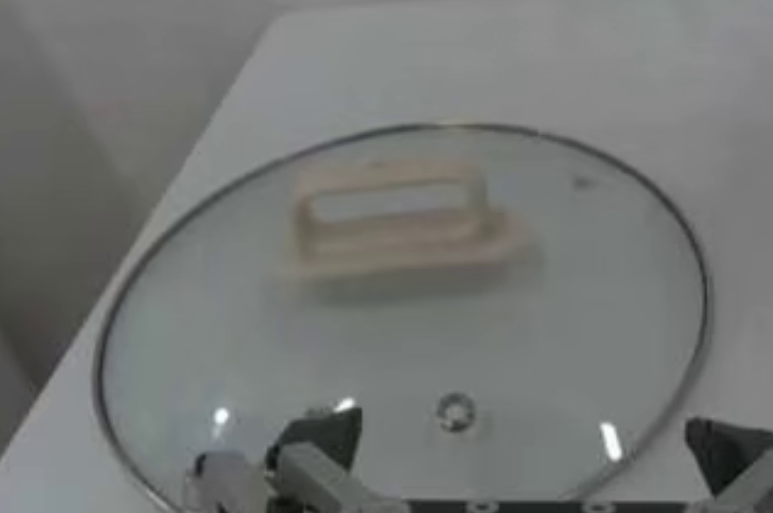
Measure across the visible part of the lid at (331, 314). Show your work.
Actual size: about 27.5 cm
Endpoints: (106, 320), (708, 305)
Size in the image = sqrt((708 - 106)^2 + (320 - 305)^2) = 602 px
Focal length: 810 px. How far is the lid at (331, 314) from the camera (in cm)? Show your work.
Depth = focal length * actual size / size in the image = 810 * 27.5 / 602 = 37.0 cm
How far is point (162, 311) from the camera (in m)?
0.38
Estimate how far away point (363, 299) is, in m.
0.37
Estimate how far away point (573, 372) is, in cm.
32.6
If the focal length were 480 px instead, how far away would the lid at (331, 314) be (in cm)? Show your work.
Depth = focal length * actual size / size in the image = 480 * 27.5 / 602 = 21.9 cm
